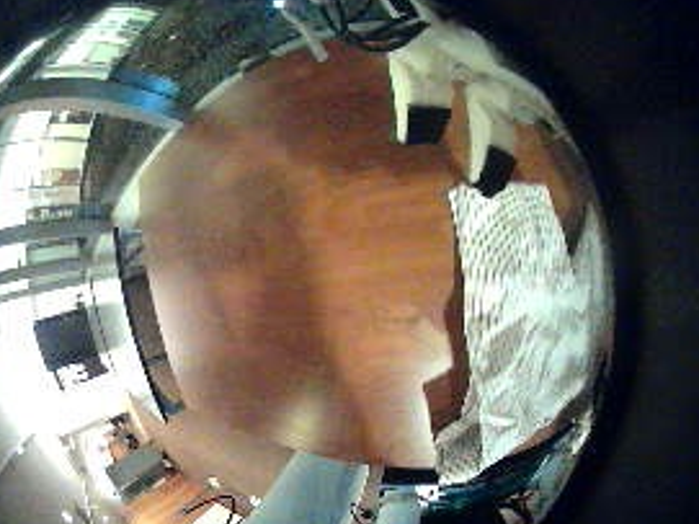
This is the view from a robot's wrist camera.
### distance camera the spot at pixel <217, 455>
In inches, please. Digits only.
47.4

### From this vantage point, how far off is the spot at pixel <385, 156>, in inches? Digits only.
7.6

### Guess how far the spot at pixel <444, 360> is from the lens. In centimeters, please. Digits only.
18.5

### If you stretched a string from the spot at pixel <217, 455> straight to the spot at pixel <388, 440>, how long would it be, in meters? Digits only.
2.793

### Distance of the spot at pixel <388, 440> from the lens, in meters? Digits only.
0.191

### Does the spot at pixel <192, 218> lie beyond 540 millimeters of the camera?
no

